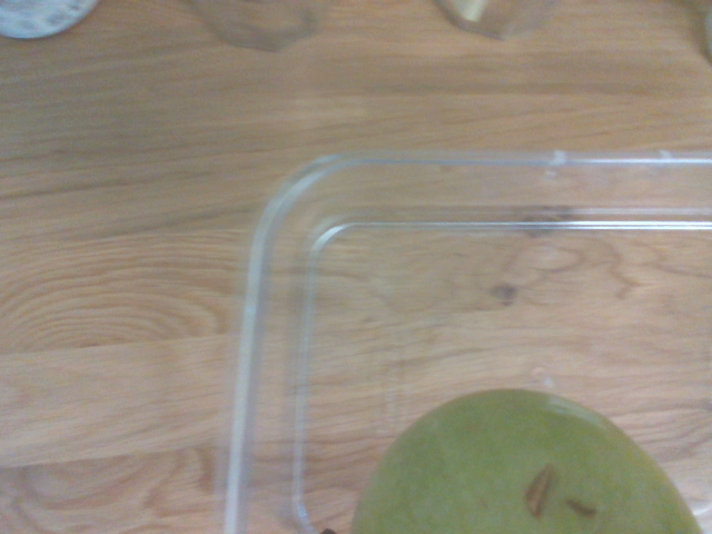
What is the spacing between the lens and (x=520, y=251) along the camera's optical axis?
0.33 meters

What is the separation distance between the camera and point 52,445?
1.033 feet

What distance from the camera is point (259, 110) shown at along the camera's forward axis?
33.3cm

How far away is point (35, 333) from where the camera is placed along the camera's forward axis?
0.32 meters

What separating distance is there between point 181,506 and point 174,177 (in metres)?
0.15

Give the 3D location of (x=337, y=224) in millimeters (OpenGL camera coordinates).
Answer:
(-10, 18, -329)

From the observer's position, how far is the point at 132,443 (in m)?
0.32

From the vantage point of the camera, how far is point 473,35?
1.124 ft

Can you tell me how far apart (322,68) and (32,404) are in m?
0.21

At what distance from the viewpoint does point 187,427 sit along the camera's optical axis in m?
0.32

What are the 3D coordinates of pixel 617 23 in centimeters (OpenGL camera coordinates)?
(13.2, 12.0, -34.6)

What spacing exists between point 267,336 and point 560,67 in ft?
0.65

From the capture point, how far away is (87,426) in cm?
31.6

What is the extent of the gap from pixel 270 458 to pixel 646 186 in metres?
0.23

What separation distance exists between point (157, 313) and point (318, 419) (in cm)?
9.2

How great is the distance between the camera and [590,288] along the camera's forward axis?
331mm

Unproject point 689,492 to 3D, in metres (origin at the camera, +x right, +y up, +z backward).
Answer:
(0.158, -0.110, -0.324)

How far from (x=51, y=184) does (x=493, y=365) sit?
0.751 ft
